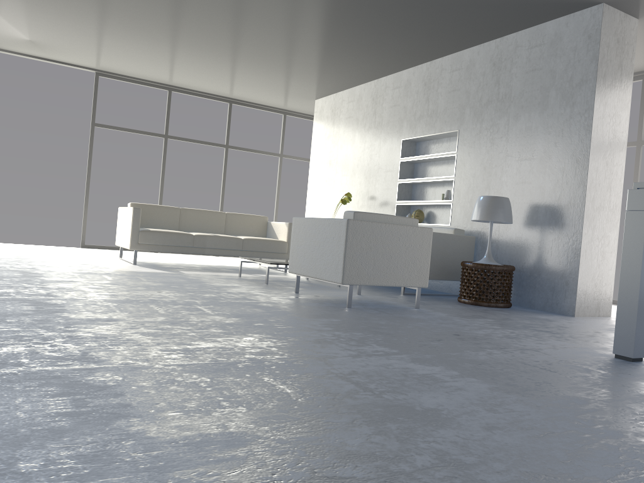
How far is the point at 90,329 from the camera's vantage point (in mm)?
2288

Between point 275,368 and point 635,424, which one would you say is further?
point 275,368

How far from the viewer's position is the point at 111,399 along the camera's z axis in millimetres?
1426

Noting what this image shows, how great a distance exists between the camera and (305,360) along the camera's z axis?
207cm

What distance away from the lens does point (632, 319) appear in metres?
2.63

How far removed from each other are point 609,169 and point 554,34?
127 centimetres

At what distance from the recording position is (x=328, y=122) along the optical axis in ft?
26.3

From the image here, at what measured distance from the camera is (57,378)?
1569mm

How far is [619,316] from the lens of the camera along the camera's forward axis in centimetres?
269

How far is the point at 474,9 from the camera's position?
4.74 meters

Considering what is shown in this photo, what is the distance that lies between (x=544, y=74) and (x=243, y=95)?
490 cm

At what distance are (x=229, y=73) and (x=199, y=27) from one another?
63.7 inches

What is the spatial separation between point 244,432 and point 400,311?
261cm

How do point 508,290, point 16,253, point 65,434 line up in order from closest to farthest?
point 65,434, point 508,290, point 16,253

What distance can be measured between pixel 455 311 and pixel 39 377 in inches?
121

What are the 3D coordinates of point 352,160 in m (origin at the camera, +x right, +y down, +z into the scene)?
(0.41, -1.08, 7.41)

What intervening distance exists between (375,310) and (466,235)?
195 cm

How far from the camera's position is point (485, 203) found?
4.70 m

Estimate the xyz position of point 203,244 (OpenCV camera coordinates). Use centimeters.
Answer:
(-129, 4, 608)

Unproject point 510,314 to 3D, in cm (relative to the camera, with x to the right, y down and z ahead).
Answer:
(143, 55, 423)

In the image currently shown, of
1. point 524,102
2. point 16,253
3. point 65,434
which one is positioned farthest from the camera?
point 16,253

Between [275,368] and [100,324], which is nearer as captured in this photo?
[275,368]

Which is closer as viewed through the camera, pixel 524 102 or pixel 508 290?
pixel 508 290
